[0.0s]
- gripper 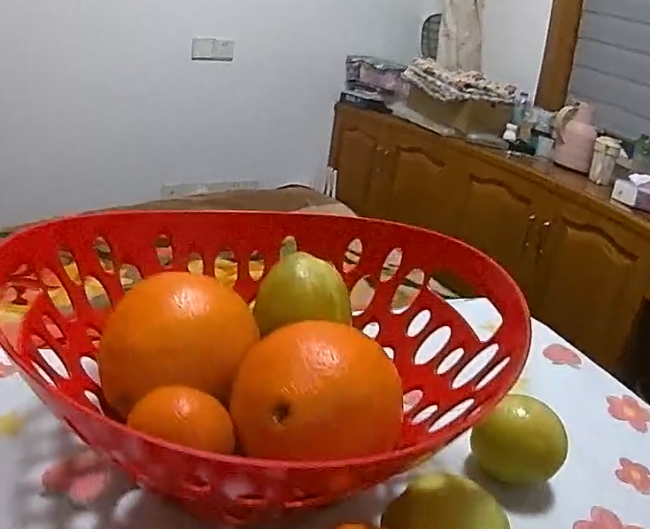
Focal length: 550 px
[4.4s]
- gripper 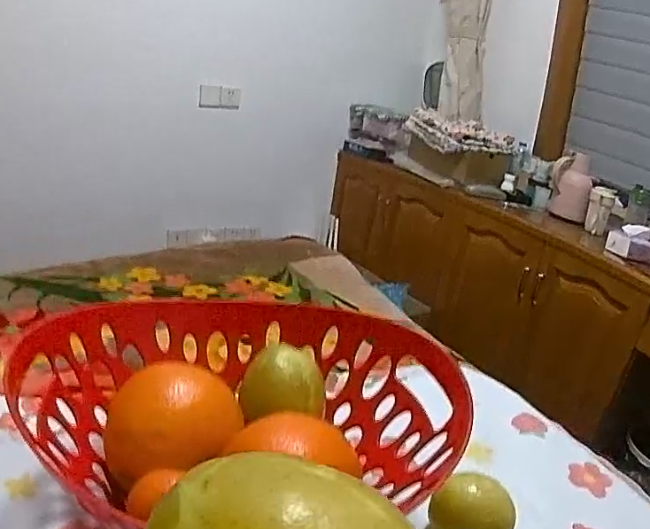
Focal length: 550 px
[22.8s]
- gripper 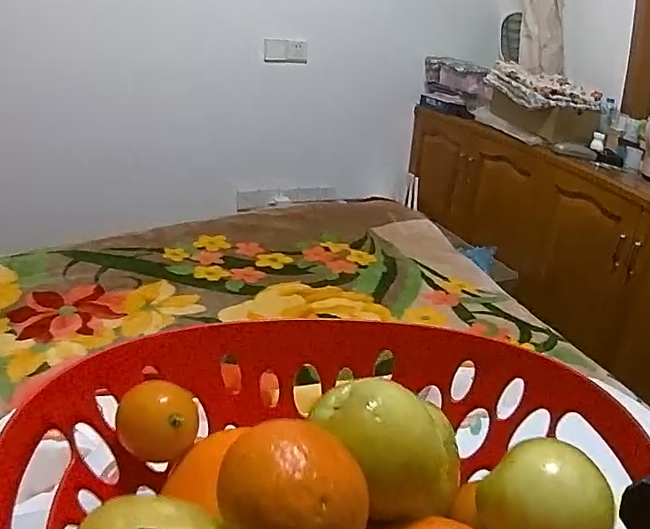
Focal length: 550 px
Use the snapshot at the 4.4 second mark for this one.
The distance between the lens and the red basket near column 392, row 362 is 0.35 metres.
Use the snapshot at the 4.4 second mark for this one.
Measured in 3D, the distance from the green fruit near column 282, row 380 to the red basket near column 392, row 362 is 0.08 metres.
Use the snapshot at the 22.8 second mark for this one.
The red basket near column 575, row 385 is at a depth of 0.22 metres.
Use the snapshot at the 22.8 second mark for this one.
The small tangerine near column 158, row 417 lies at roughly 0.20 metres from the camera.
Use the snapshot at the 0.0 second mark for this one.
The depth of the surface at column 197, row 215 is 0.34 metres.
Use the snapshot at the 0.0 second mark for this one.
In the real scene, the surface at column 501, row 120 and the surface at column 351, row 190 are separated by 0.75 metres, point to point.
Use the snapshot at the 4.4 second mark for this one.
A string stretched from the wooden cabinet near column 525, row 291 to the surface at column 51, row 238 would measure 1.71 metres.
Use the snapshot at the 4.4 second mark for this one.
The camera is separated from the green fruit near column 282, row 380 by 0.32 metres.
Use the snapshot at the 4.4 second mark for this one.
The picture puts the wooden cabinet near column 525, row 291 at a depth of 1.61 metres.
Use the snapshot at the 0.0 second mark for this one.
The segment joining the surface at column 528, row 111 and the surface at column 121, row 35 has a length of 1.49 metres.
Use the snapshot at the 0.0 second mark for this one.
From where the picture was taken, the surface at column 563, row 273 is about 1.48 metres away.
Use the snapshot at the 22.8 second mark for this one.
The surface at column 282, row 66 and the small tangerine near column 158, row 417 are 1.96 metres apart.
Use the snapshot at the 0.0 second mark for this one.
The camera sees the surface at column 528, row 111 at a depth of 1.91 metres.
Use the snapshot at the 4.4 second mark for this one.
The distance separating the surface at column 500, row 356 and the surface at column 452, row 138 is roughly 0.75 metres.
